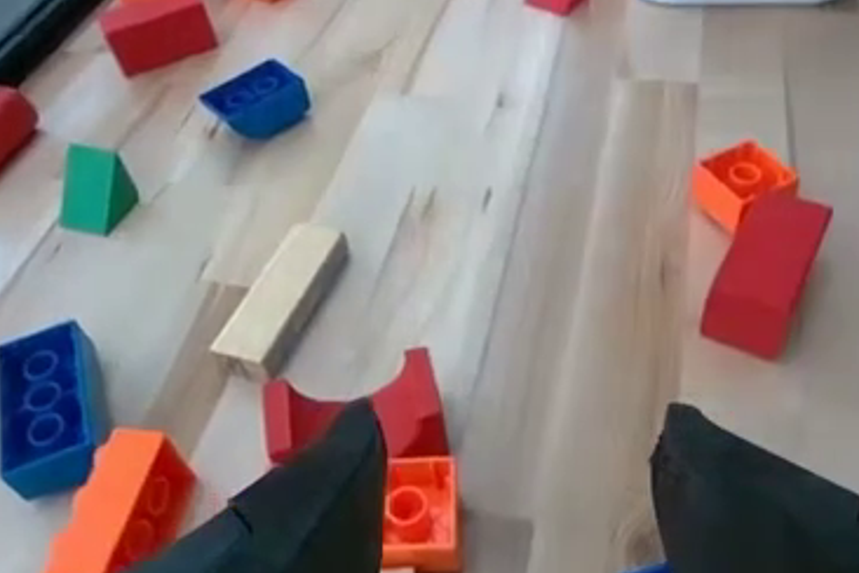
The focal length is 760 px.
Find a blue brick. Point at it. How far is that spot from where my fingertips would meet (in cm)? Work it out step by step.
Where the fingertips would meet: at (516, 448), depth ≈ 11.0 cm
Blue brick: at (259, 99), depth ≈ 39.7 cm
Forward = object depth − fingertip depth = 39.7 − 11.0 = 28.7 cm
Right of the fingertips ≈ -10.8 cm
Down from the fingertips ≈ -13.2 cm
Total distance = √(forward² + right² + down²) = √(28.7² + (-10.8)² + (-13.2)²) = 33.4 cm
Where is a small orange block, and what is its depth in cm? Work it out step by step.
Location: (745, 174)
Edge pixels: (700, 205), (778, 157)
Size in pixels = √((778 − 700)² + (205 − 157)²) = 92 px
Actual size ≈ 3.8 cm
Depth = focal length × actual size ÷ size in pixels = 760 × 3.8 ÷ 92 = 31.4 cm
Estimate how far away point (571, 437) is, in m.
0.28
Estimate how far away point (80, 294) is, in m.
0.34
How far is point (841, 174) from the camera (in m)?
0.35
